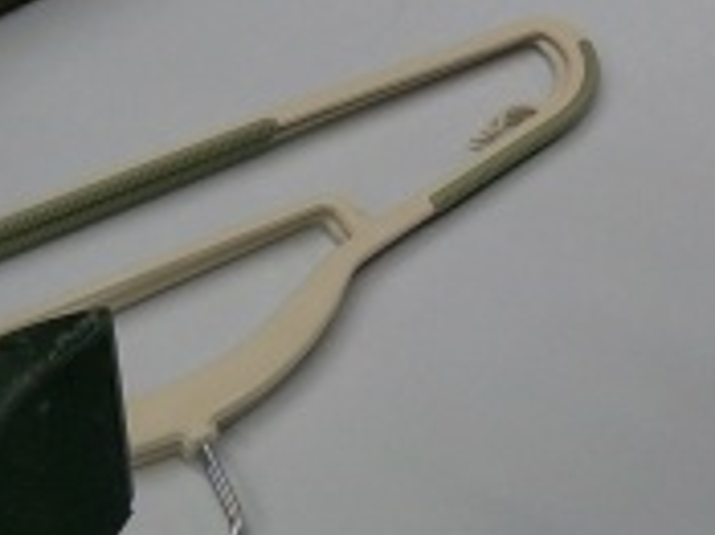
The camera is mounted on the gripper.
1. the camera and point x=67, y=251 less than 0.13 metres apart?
no
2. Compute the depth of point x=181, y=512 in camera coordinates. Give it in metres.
about 0.236 metres
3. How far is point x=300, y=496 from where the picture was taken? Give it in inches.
about 9.2 inches
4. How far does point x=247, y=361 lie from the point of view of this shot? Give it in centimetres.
about 26.6 centimetres
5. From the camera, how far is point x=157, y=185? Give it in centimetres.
about 33.9 centimetres
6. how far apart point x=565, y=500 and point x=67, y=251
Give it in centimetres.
about 19.6 centimetres
